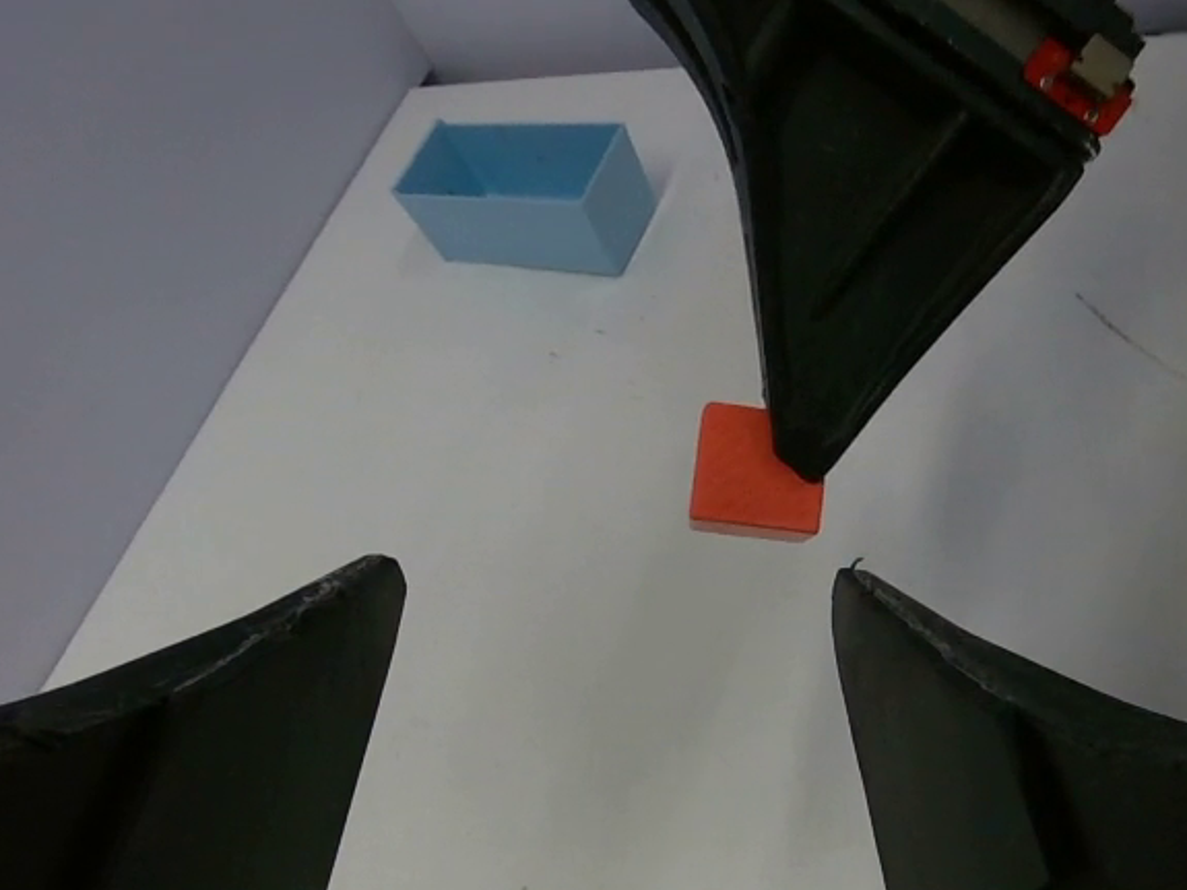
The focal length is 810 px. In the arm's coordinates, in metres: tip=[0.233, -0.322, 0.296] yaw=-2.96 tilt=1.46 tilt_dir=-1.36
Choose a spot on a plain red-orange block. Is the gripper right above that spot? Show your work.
Plain red-orange block: at (748, 492)
Where the gripper would land: (821, 841)
Offset right in the image ≈ 0.021 m, after correcting for the viewing angle (in raw pixels, the point is left of the landing spot)
Offset up in the image ≈ 0.034 m
Image right, in the arm's axes = (cos(yaw), sin(yaw)) = (cos(-2.96), sin(-2.96)) = (-0.984, -0.181)
Image up, in the arm's axes = (-sin(yaw), cos(yaw)) = (0.181, -0.984)
Move = offset right × image right + offset up × image up = 0.021 × (-0.984, -0.181) + 0.034 × (0.181, -0.984) = (-0.015, -0.037) m
Target = tip + move = (0.233, -0.322) + (-0.015, -0.037) = (0.218, -0.359) m
Length of the move = √((-0.015)² + (-0.037)²) = 0.040 m
Lined up (within 0.02 m)? 0.040 ≥ 0.02, so no
